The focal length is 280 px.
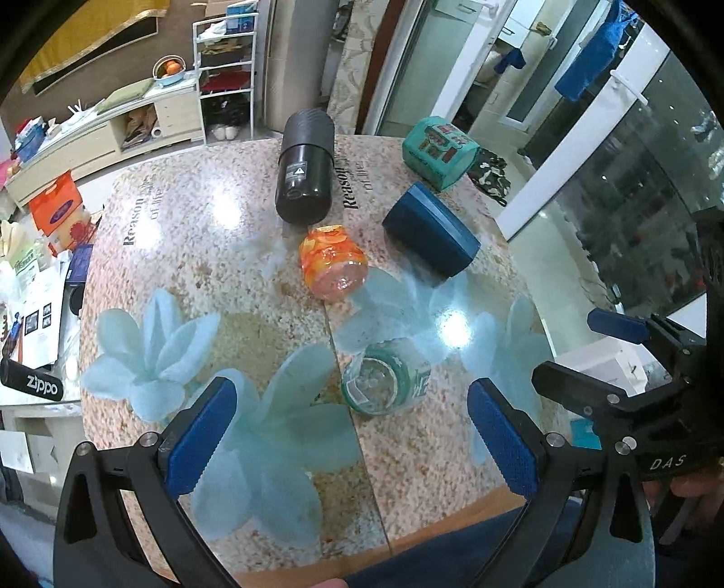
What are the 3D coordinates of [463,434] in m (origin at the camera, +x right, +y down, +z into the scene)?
(0.123, 0.153, 0.275)

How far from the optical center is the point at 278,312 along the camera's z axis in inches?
11.33

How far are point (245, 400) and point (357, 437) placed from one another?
11.7cm

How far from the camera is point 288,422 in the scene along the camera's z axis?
0.246 m

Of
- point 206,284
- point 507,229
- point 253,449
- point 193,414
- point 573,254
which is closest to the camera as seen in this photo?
point 193,414

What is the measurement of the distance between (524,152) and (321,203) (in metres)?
2.690

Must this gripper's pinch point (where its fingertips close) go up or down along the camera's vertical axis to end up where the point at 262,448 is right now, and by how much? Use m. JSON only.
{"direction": "down", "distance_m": 0.108}

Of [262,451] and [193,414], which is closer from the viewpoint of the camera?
[193,414]

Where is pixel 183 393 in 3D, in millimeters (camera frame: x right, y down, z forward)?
(-175, 94, 231)

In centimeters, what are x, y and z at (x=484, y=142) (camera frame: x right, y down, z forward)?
(107.0, -131.6, 185.5)

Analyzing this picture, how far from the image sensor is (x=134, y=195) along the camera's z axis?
0.996 ft

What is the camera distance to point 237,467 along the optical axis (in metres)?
0.216

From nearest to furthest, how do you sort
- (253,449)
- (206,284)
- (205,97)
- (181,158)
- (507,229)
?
(253,449), (206,284), (181,158), (507,229), (205,97)

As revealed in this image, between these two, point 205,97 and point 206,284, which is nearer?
point 206,284

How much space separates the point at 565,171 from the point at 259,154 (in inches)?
28.49

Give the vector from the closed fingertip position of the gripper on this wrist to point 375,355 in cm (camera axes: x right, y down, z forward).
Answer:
(1.6, 0.9, 8.9)

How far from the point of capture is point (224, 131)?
1.316m

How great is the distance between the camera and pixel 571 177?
0.511 meters

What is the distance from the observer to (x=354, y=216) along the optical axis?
1.186 ft

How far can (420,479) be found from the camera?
0.246m

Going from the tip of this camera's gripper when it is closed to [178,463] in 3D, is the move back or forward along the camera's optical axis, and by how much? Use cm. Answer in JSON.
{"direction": "back", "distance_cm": 7.2}

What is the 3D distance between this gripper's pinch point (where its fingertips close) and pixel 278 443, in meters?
0.165

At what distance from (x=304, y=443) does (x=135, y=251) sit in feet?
1.030

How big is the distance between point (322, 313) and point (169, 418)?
0.666 ft

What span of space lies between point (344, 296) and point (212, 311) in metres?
0.146

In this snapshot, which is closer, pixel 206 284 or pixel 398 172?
pixel 206 284

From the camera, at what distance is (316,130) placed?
316 mm
